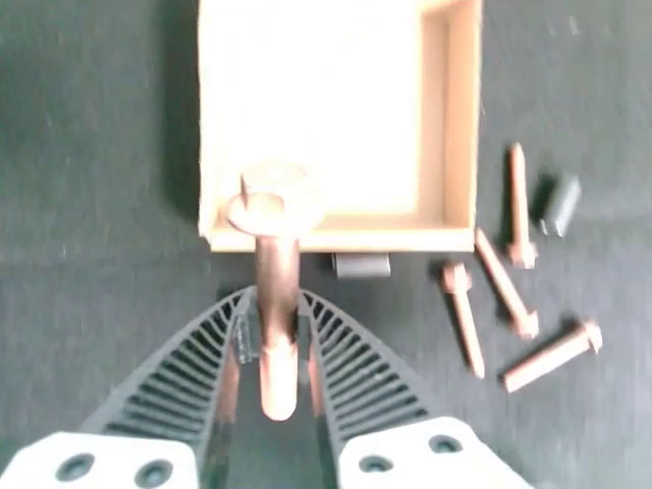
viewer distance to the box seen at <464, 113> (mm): 275
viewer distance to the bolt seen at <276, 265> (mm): 108
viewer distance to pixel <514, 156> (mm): 298
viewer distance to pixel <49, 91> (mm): 271
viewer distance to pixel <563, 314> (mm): 305
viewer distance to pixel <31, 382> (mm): 272
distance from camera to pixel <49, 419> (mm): 276
